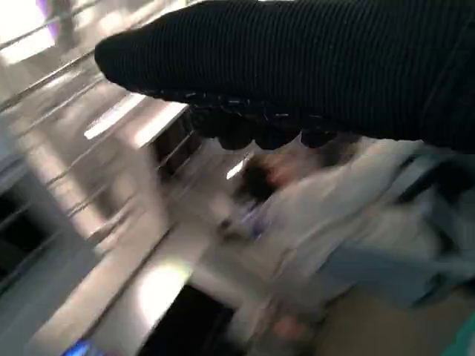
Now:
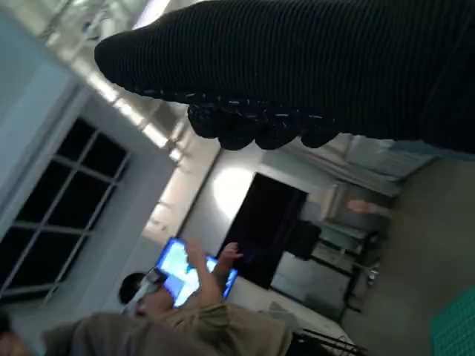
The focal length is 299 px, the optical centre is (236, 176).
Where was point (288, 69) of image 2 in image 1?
on the gripper
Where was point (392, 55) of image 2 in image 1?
on the gripper
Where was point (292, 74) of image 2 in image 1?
on the gripper
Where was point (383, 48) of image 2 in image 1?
on the gripper
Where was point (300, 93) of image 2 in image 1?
on the gripper
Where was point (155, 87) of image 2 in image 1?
on the gripper
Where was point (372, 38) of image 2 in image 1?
on the gripper
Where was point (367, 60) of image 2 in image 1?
on the gripper
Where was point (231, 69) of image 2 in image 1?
on the gripper
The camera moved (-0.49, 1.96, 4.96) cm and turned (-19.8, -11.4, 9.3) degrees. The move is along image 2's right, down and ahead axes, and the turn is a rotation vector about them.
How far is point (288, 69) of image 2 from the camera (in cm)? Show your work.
In image 1: it moves with the camera, so can't triangulate
Estimated depth ≈ 6.9 cm
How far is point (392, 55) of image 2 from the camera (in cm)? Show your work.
In image 1: it moves with the camera, so can't triangulate
Estimated depth ≈ 6.0 cm
